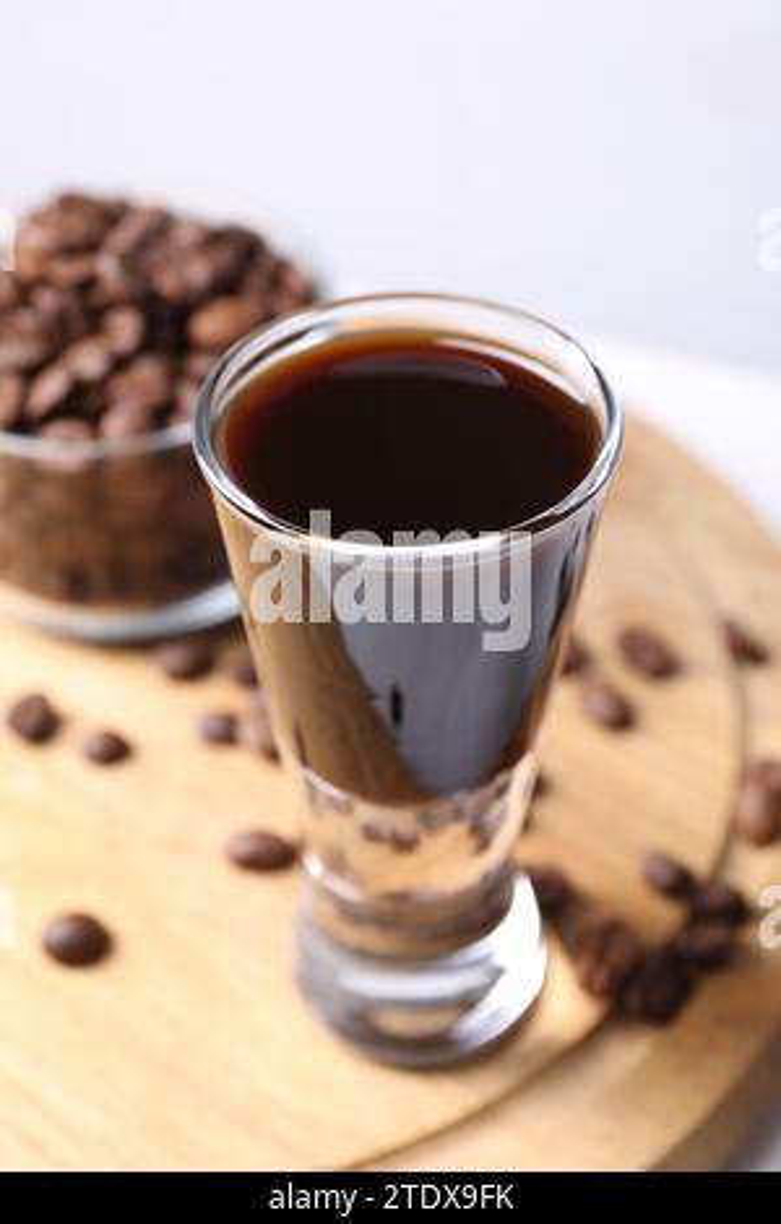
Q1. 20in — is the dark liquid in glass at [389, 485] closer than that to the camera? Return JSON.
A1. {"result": true}

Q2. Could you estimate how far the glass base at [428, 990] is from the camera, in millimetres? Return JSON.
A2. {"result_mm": 397}

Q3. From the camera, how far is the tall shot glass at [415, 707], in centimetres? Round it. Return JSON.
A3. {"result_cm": 36}

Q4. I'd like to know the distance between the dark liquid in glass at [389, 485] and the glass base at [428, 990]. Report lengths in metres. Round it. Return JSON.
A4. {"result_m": 0.08}

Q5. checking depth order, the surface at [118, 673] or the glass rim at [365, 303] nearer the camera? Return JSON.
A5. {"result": "glass rim at [365, 303]"}

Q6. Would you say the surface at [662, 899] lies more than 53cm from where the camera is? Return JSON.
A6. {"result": false}

